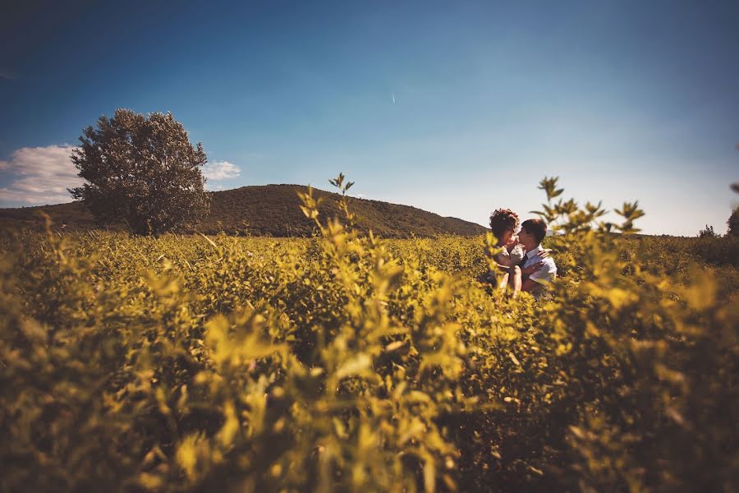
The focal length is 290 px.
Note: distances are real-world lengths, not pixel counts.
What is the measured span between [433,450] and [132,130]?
3230 cm

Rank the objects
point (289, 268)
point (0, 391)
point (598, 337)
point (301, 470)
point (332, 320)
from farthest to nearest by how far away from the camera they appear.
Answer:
point (289, 268) > point (332, 320) > point (598, 337) > point (0, 391) > point (301, 470)

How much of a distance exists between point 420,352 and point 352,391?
386 mm

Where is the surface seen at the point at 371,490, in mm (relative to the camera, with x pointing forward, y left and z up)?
(848, -6, -720)

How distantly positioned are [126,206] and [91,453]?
29.0 metres

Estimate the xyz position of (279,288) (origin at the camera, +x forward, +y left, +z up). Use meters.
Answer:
(2.34, 0.73, -0.35)

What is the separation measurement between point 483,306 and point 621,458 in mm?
1362

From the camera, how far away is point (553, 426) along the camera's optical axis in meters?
1.62

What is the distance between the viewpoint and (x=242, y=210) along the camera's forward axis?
201ft

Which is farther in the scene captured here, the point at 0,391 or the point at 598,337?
the point at 598,337

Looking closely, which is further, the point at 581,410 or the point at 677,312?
the point at 581,410

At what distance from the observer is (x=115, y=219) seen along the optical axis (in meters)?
23.6

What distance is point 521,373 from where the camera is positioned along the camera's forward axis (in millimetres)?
1860

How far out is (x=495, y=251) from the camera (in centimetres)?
213

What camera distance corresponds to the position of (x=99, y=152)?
2305 cm

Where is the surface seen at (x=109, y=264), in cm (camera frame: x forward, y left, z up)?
(383, 347, -25)

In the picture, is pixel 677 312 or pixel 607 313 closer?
pixel 677 312

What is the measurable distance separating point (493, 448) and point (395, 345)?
1123 millimetres

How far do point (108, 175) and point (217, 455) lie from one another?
30756 millimetres

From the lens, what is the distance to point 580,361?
1397 millimetres

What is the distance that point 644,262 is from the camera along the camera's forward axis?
5.41 feet

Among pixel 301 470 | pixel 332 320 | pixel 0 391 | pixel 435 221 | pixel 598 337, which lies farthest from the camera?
pixel 435 221

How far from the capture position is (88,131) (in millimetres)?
23234
